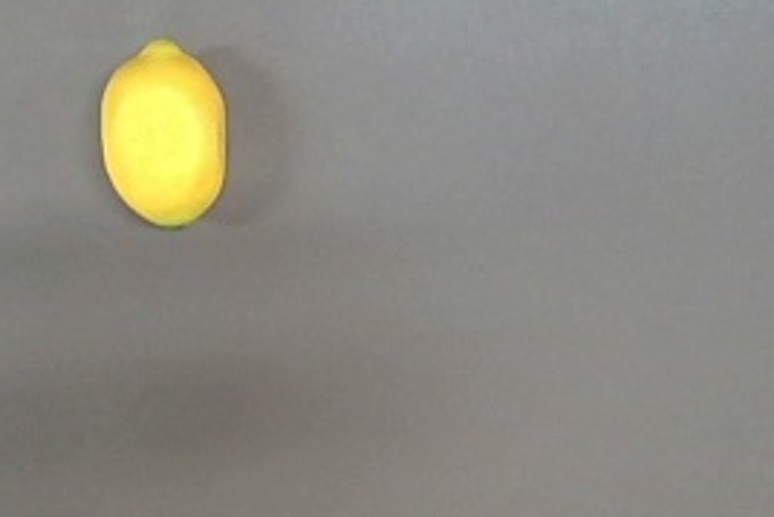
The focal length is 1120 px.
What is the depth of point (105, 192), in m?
0.587
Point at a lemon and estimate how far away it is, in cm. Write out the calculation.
Pixel: (160, 105)
Edge pixels: (163, 41), (163, 226)
Apparent size = 226 - 41 = 185 px
Physical size ≈ 9.0 cm
Distance from the camera = focal length × physical size / apparent size = 1120 × 9.0 / 185 = 54.5 cm
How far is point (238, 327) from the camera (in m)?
0.595
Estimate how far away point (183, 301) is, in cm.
59.4
